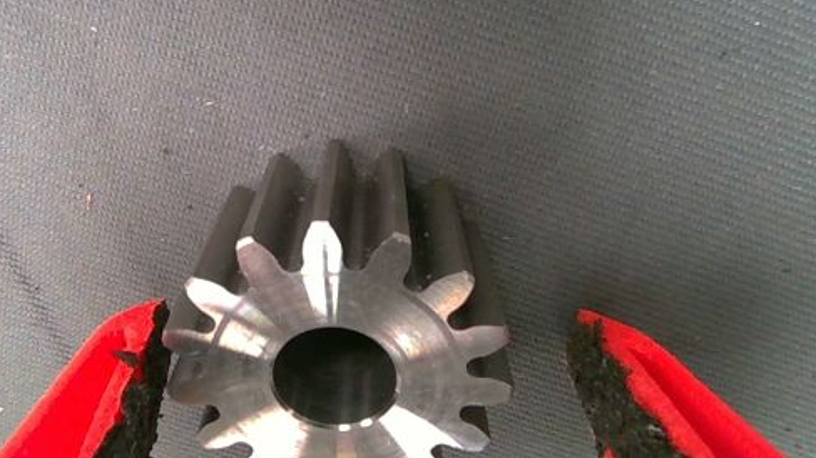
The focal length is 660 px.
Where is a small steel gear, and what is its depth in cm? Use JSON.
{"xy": [398, 318], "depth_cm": 7.6}
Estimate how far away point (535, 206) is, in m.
0.096
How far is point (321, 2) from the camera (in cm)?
8.7
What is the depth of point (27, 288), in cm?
11.2
